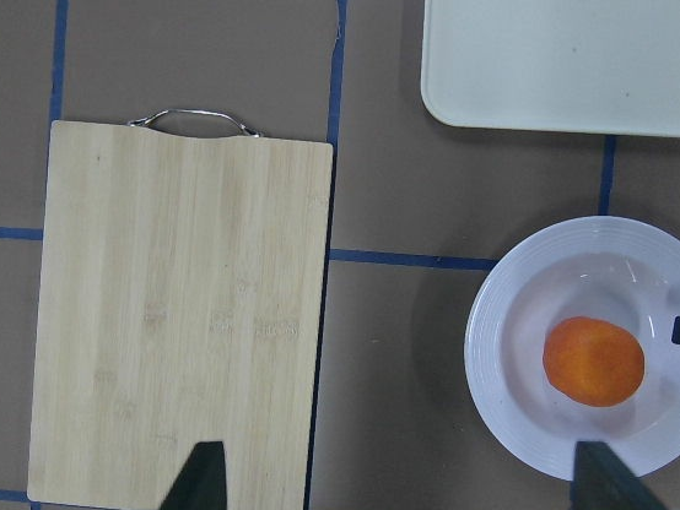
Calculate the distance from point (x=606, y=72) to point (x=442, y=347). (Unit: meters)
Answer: 0.276
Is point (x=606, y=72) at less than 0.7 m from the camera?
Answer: Yes
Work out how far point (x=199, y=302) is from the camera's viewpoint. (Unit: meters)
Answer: 0.490
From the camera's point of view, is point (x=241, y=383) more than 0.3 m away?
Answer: Yes
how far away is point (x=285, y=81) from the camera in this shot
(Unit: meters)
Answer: 0.494
